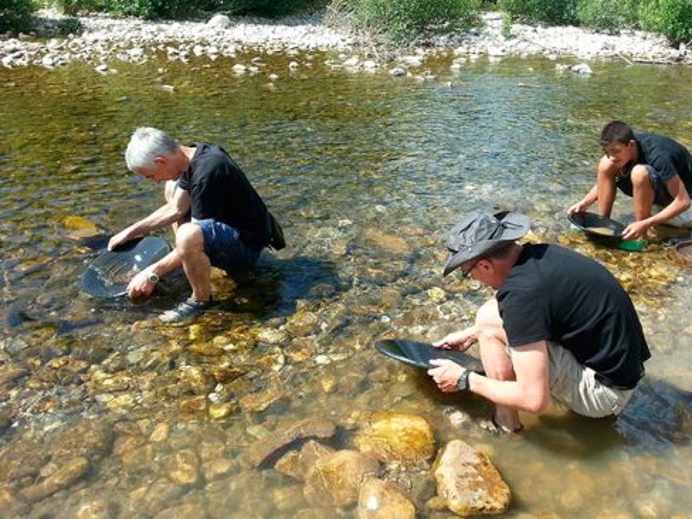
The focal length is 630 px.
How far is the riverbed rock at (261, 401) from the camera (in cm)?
425.0
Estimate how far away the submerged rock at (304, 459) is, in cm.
371.8
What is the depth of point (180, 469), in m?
3.65
